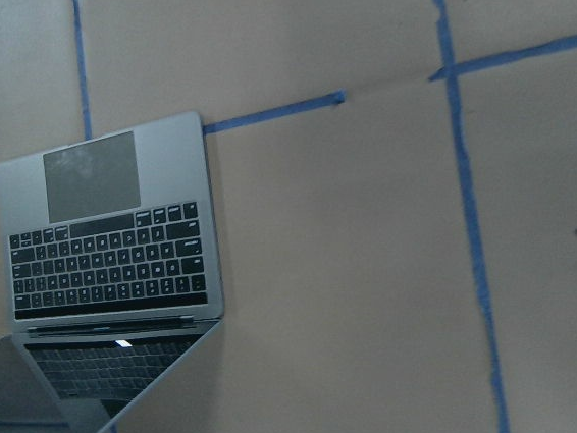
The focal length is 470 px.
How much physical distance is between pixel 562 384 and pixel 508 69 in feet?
0.778

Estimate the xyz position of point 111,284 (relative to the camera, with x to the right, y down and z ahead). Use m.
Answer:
(-0.178, 0.069, 0.470)

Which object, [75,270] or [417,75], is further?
[75,270]

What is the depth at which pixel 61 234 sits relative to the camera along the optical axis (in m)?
0.506

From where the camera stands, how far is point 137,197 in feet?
1.538

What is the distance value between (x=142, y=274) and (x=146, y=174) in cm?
9.9

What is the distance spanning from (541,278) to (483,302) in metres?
0.044

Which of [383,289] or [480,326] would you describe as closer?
[480,326]

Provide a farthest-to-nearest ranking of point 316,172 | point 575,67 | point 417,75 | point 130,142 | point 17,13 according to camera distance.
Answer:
point 17,13 → point 130,142 → point 316,172 → point 417,75 → point 575,67

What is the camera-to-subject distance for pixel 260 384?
43.4 centimetres

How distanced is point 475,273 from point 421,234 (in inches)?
1.97

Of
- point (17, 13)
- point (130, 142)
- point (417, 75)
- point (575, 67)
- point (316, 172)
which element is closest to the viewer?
point (575, 67)

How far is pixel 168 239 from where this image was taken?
1.469 feet

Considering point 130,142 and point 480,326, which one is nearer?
point 480,326

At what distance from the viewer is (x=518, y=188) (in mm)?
360

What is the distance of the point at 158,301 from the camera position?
44.3 cm

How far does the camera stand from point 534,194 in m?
0.356

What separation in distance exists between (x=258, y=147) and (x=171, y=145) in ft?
0.290

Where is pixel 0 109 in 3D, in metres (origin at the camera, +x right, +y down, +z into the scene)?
(-0.366, -0.136, 0.590)

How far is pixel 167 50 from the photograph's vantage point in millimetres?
491

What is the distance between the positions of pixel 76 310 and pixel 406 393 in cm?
33.7

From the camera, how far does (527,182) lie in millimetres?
358

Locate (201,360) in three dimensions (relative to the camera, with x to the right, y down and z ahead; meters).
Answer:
(-0.086, 0.141, 0.458)
